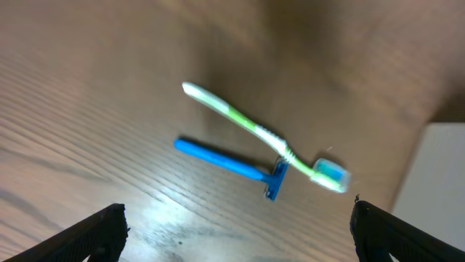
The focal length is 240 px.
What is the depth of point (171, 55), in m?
0.24
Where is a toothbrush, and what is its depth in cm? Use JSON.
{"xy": [194, 91], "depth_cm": 23.3}
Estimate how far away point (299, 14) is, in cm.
24.4
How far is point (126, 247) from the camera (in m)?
0.24
